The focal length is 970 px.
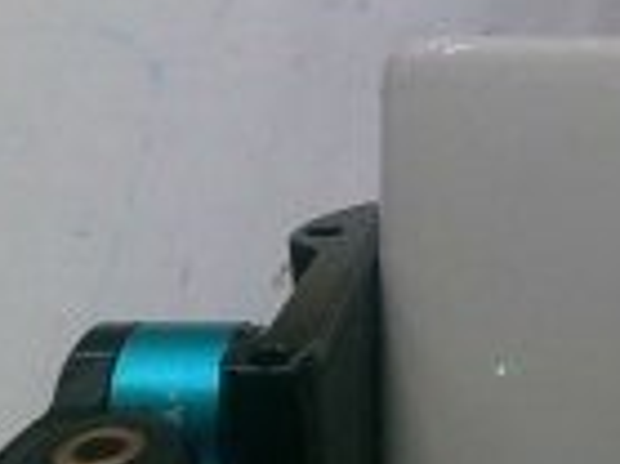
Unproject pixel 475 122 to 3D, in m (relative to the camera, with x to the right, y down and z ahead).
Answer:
(0.014, -0.009, 0.082)

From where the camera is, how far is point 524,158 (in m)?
0.081

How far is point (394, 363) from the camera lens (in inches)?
3.37

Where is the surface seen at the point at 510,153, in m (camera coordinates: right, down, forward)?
(0.017, -0.007, 0.081)

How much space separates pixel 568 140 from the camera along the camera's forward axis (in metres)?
0.080

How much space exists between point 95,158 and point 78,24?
5.6 cm

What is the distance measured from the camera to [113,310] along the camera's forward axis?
30.5 centimetres

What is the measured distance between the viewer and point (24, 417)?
300 millimetres

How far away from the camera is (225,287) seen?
0.968ft

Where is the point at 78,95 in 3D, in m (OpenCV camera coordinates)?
(-0.073, -0.044, 0.345)

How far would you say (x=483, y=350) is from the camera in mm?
81

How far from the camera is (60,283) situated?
316 mm

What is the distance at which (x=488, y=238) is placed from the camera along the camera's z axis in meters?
0.081
